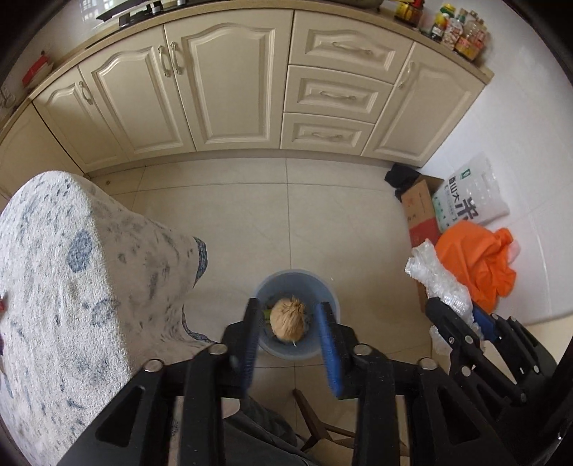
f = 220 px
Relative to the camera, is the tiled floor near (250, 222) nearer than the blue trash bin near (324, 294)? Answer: No.
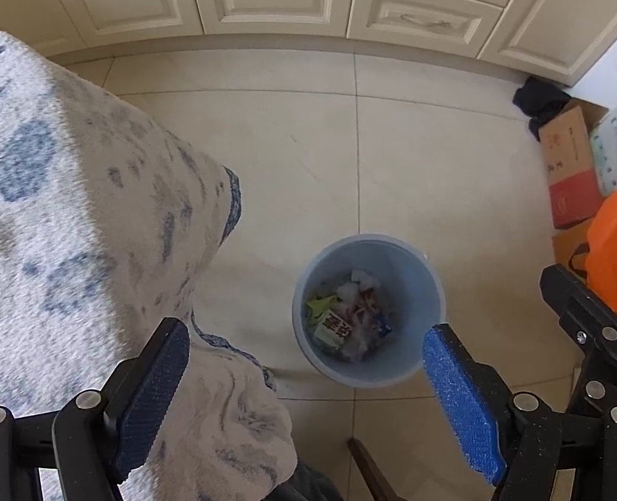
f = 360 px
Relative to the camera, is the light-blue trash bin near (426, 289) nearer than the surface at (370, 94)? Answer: Yes.
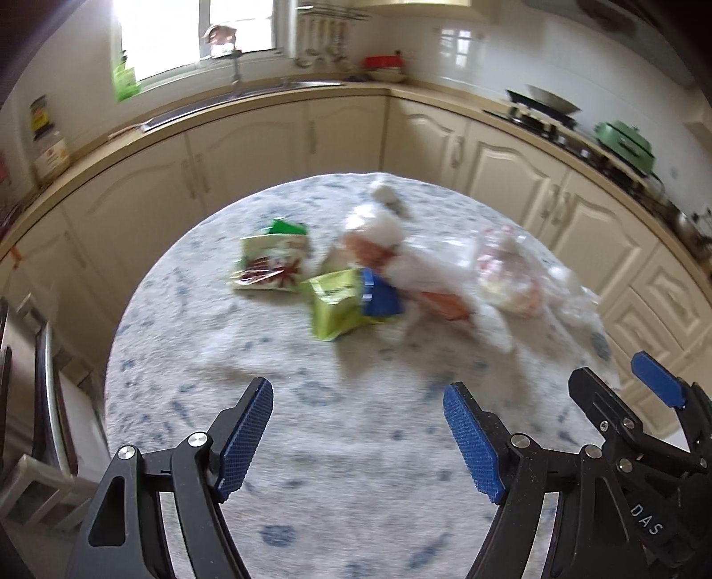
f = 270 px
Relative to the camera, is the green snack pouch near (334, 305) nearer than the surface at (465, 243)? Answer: Yes.
